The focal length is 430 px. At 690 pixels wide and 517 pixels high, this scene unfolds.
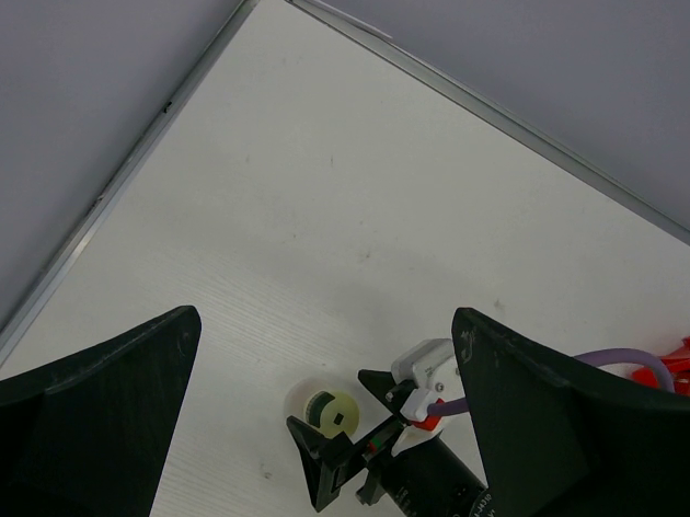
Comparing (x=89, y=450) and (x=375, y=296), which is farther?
(x=375, y=296)

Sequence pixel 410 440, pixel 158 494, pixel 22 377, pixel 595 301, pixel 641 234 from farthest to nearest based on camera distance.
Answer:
pixel 641 234, pixel 595 301, pixel 158 494, pixel 410 440, pixel 22 377

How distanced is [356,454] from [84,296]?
0.337 metres

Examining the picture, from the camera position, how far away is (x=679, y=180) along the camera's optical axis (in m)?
0.637

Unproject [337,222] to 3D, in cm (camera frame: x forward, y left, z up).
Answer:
(54.2, 0.9, 4.5)

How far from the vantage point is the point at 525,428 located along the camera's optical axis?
9.2cm

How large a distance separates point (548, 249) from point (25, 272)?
0.652 meters

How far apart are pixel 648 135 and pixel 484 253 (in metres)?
0.285

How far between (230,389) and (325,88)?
40.8 centimetres

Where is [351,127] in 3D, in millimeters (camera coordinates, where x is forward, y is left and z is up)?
(583, -8, 177)

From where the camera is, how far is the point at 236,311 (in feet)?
1.581

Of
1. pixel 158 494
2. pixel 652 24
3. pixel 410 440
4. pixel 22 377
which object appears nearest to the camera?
pixel 22 377

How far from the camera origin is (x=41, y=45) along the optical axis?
0.340 metres

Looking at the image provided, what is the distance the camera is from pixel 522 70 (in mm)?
591

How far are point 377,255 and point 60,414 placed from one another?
1.568 ft

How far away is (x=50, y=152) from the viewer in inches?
16.00

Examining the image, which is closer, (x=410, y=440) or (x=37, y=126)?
(x=410, y=440)

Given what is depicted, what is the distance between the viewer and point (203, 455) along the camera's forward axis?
17.15 inches

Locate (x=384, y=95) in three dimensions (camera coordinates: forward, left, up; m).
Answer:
(0.610, -0.057, 0.231)

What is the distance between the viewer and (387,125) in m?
0.598

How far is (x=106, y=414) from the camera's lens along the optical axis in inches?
3.58

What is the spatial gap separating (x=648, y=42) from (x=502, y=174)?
220mm

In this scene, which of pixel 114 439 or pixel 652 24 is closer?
pixel 114 439
